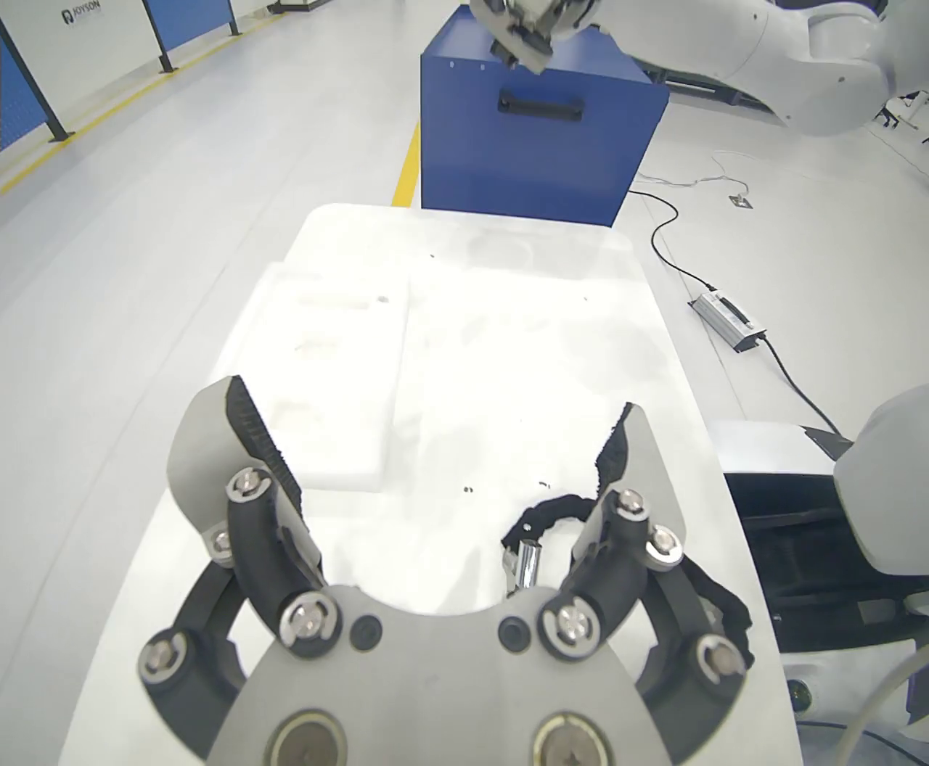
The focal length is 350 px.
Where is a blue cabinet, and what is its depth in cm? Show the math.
Location: (539, 139)
Endpoints: (421, 105), (656, 128)
Span in the image = √((656 − 421)² + (128 − 105)²) = 236 px
Real span ≈ 40.2 cm
Distance from the camera = focal length × real span ÷ span in the image = 350 × 40.2 ÷ 236 = 59.6 cm
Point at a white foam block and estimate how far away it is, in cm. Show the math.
Location: (328, 361)
Endpoints: (229, 366), (395, 393)
Span in the image = √((395 − 229)² + (393 − 366)²) = 168 px
Real span ≈ 19.2 cm
Distance from the camera = focal length × real span ÷ span in the image = 350 × 19.2 ÷ 168 = 40.0 cm
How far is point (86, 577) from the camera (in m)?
0.77
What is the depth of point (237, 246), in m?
1.49
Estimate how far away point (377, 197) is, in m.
1.77
